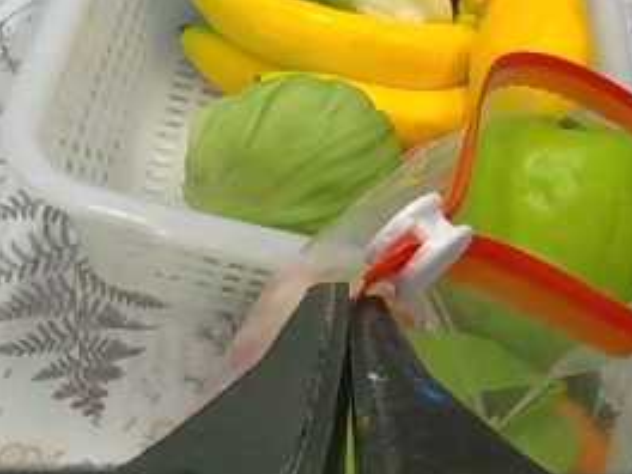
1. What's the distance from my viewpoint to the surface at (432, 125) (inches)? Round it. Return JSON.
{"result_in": 18}
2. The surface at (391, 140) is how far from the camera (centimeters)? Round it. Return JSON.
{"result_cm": 40}
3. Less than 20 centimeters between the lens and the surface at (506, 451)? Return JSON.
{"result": true}
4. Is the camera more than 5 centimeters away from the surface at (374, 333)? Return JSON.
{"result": true}
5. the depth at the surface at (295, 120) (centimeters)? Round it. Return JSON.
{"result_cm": 38}
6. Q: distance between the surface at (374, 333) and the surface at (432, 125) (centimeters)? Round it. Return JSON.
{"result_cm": 35}
